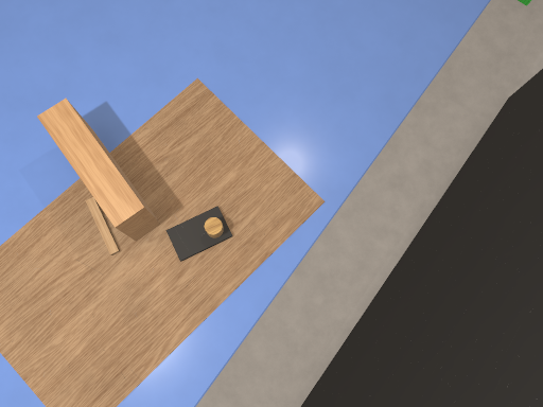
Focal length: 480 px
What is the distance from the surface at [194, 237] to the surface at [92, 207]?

roughly 15 cm

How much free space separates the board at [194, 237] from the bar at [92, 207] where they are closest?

roughly 7 cm

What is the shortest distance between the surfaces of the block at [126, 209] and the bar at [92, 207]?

roughly 1 cm

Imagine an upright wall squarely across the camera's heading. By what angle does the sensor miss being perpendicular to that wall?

roughly 14°

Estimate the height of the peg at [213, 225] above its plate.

roughly 3 cm

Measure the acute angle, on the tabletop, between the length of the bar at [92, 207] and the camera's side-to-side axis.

roughly 62°

